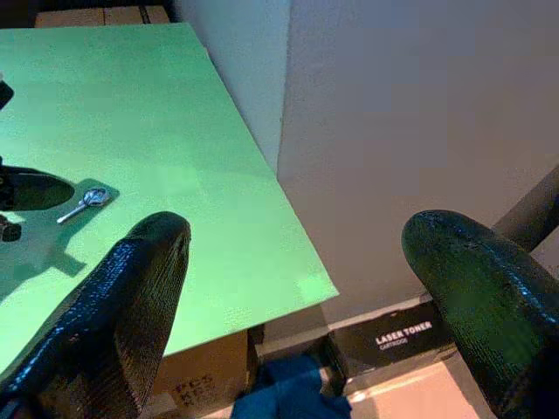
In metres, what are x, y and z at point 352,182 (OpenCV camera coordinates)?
(0.086, -0.029, 0.405)

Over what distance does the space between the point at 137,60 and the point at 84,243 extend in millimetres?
340

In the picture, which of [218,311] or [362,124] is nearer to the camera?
[218,311]

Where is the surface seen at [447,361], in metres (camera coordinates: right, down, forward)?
(0.389, 0.353, 0.802)

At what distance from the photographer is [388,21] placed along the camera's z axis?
0.899 ft

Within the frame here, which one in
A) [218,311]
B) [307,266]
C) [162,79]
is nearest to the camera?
[218,311]

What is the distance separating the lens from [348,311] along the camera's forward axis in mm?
722

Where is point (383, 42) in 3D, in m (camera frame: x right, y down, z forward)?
(0.087, -0.135, 0.286)

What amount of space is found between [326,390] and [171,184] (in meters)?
0.605

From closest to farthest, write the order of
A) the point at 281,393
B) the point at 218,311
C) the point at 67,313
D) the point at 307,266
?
1. the point at 67,313
2. the point at 218,311
3. the point at 307,266
4. the point at 281,393

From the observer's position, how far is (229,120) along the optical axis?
0.428m

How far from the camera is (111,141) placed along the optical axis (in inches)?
15.06

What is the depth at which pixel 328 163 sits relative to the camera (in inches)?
14.61

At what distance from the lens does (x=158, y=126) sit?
410 mm

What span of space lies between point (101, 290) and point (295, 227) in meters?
0.262

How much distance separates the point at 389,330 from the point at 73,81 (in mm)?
705

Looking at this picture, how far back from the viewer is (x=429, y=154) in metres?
0.415

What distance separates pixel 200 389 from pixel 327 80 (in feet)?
1.653

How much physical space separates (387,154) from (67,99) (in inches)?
15.25

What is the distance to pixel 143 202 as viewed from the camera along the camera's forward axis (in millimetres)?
326

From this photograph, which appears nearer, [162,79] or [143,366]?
[143,366]

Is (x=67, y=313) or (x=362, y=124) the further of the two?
(x=362, y=124)

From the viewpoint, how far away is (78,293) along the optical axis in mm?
62
